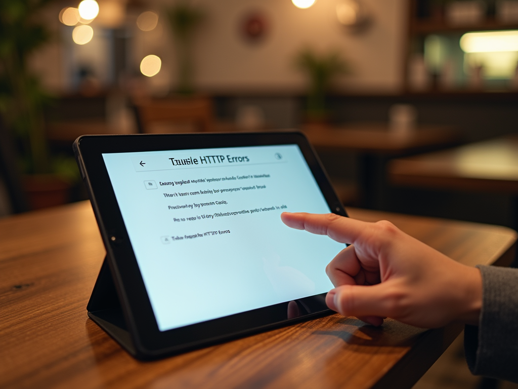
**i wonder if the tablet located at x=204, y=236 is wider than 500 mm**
no

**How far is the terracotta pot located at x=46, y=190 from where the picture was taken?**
340.5 cm

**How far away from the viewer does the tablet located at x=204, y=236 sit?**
71.2 cm

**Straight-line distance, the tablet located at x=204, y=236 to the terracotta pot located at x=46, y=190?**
284.2 cm

